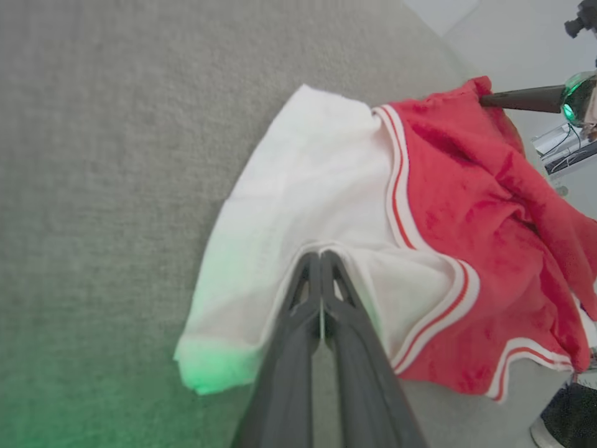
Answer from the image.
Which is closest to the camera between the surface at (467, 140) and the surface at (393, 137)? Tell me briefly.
The surface at (393, 137).
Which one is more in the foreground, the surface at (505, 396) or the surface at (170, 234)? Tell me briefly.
Going with the surface at (170, 234).
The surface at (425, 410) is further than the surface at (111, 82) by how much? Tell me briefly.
Depth difference is 1.5 in.
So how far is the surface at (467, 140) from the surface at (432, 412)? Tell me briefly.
6.6 in
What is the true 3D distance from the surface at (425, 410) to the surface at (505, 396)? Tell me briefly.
My estimate is 2.9 in.
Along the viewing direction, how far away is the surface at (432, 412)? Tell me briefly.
I'd say 5.5 in.
